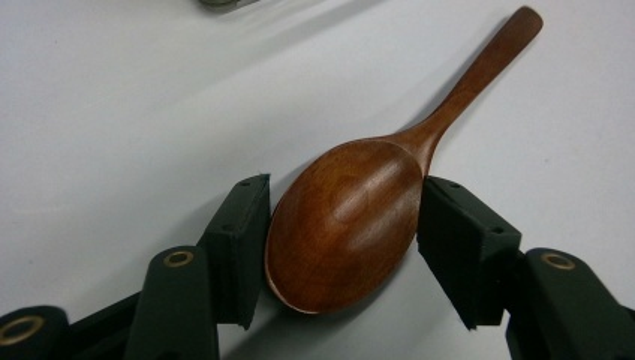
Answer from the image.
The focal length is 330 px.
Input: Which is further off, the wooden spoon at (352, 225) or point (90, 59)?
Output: Point (90, 59).
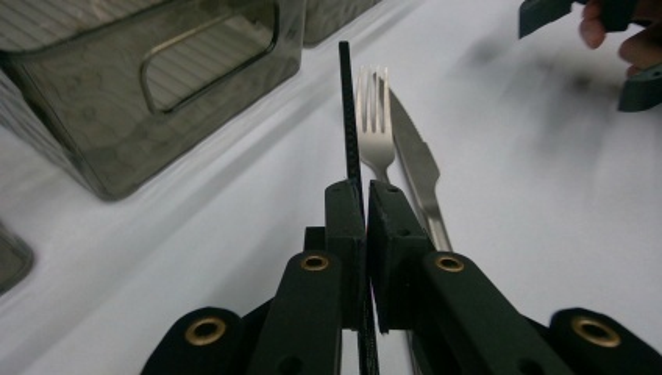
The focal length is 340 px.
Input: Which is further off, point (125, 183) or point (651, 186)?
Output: Point (651, 186).
